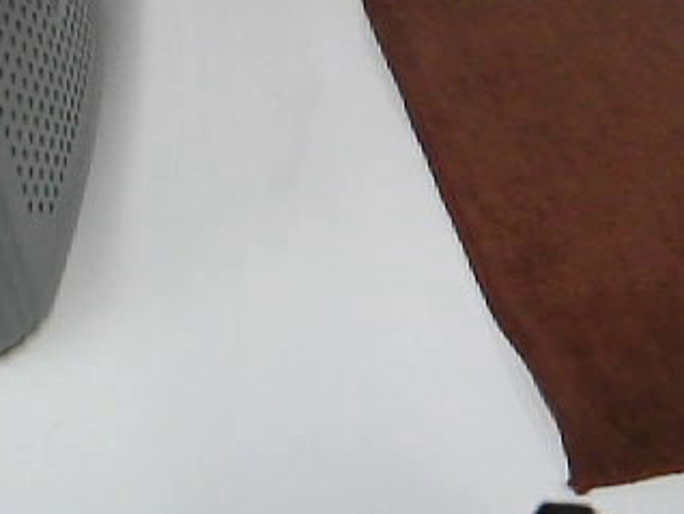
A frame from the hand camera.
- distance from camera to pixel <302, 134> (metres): 0.56
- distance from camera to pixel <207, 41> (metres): 0.61
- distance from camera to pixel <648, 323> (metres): 0.47
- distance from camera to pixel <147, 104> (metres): 0.58
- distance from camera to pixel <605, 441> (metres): 0.42
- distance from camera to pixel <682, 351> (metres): 0.46
